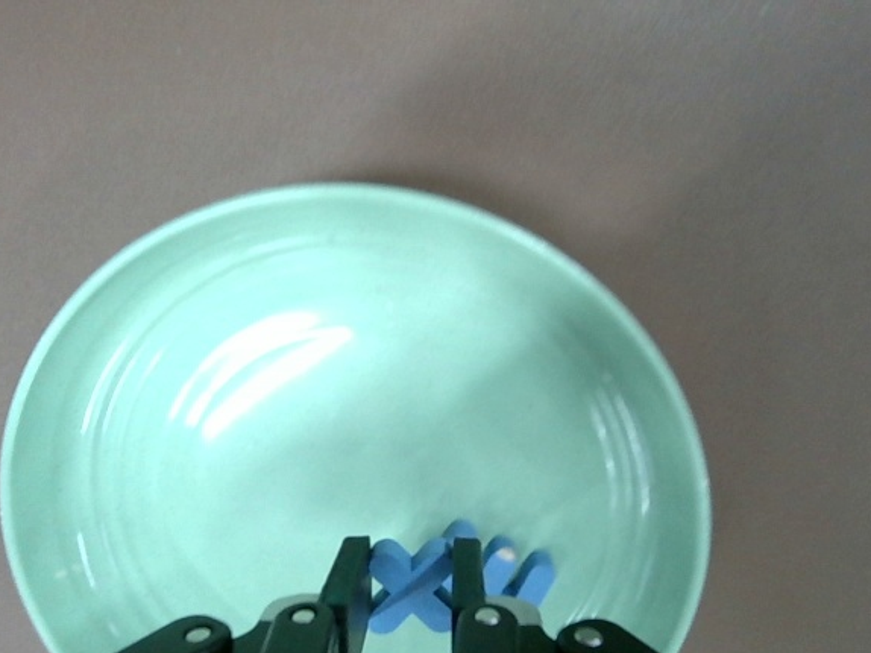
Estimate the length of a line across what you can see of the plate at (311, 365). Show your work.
True size ≈ 18.3 cm
Edges: (4, 434), (688, 414)
Size in pixels = sqrt((688 - 4)^2 + (434 - 414)^2) = 684 px
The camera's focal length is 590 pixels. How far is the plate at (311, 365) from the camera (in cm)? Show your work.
Distance from the camera = focal length * true size / size in pixels = 590 * 18.3 / 684 = 15.8 cm
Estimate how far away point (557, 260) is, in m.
0.140
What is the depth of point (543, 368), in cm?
17.1
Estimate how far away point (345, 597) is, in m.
0.130
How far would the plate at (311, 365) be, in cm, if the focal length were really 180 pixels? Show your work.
Distance from the camera = focal length * true size / size in pixels = 180 * 18.3 / 684 = 4.8 cm
